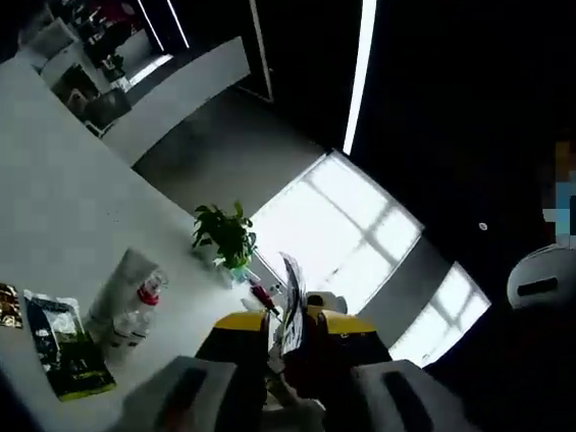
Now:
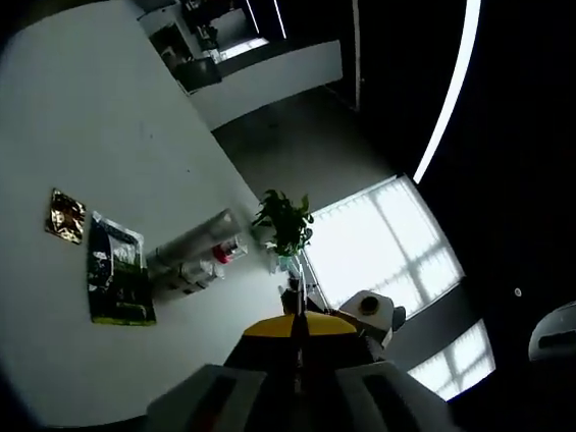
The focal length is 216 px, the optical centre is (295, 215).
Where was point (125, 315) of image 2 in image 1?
[86, 385]
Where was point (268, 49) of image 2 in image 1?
[173, 63]
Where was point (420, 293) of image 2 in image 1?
[386, 258]
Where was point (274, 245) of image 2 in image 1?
[223, 259]
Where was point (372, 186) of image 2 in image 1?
[305, 171]
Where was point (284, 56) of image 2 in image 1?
[190, 66]
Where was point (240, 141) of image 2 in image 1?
[165, 164]
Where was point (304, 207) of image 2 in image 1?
[238, 213]
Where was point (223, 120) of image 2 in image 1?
[142, 151]
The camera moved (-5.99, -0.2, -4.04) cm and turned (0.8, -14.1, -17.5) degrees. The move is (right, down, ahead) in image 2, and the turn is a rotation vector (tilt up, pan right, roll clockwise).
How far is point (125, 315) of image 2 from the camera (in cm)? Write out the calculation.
In image 1: (86, 385)
Lens distortion: too large to triangulate
Depth by eye ≈ 20.0 cm
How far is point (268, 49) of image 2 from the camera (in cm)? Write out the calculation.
In image 1: (173, 63)
Lens distortion: too large to triangulate
Depth by eye ≈ 240.6 cm
